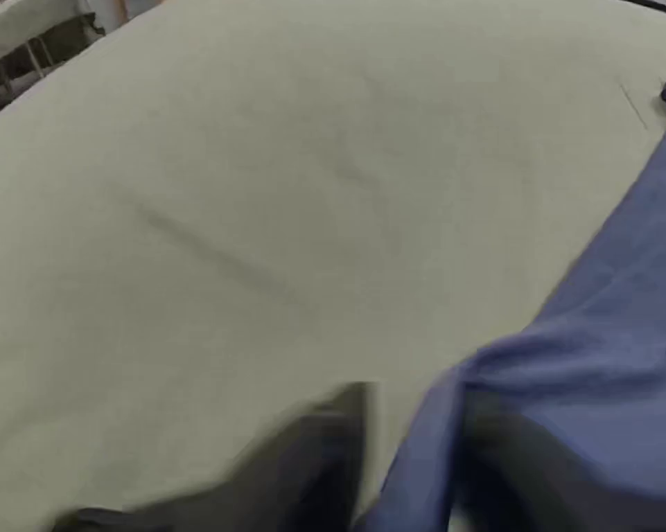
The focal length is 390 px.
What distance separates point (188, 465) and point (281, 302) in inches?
3.77

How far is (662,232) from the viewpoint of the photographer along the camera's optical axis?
7.76 inches

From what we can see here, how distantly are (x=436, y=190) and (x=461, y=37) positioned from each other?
0.313m

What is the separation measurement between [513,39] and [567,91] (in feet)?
0.517

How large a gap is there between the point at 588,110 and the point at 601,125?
27 millimetres

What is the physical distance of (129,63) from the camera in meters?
0.493

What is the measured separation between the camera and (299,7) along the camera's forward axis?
564 millimetres

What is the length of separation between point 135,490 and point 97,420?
4.4 cm

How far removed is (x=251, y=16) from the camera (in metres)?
0.558

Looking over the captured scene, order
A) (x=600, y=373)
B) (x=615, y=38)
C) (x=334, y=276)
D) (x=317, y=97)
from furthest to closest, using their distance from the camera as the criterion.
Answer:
(x=615, y=38)
(x=317, y=97)
(x=334, y=276)
(x=600, y=373)

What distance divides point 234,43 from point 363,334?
45.9cm

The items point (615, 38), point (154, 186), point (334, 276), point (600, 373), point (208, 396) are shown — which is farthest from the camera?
point (615, 38)

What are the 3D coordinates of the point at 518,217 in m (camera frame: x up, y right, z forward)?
(0.029, 0.116, 0.226)

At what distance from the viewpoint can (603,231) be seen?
8.14 inches

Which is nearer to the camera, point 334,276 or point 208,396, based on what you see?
point 208,396

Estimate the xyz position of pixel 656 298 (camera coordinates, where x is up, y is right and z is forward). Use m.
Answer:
(-0.025, 0.177, 0.168)

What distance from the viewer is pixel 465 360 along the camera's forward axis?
0.557 feet

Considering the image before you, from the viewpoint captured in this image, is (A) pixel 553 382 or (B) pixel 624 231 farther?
(B) pixel 624 231

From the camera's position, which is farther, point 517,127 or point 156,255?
point 517,127

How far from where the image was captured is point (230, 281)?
22.3cm

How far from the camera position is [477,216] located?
9.12 inches

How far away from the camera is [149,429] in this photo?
0.174m

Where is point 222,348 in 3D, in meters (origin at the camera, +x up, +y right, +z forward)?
(-0.043, -0.057, 0.198)
